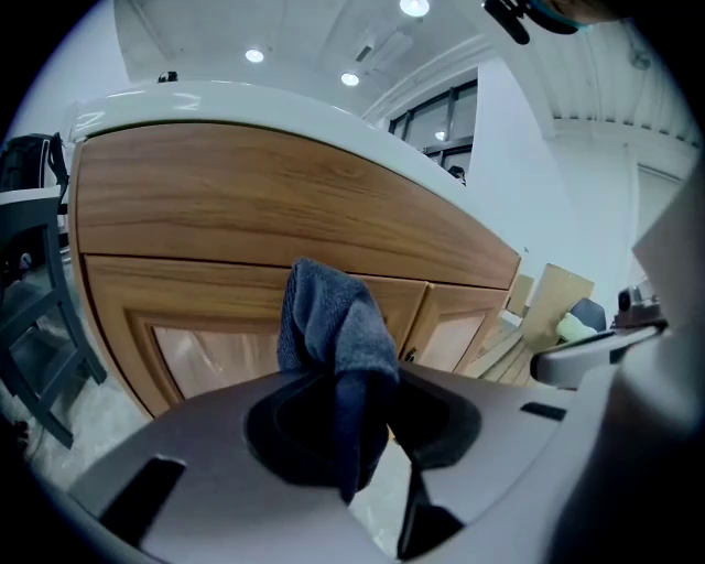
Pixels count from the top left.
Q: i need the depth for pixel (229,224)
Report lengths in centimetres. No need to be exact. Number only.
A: 7
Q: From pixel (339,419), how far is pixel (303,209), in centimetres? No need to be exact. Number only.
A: 11
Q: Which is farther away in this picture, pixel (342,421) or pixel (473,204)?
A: pixel (473,204)
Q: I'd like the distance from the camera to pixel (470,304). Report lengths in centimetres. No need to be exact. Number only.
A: 21
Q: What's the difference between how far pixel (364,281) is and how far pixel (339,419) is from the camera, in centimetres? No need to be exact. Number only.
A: 5
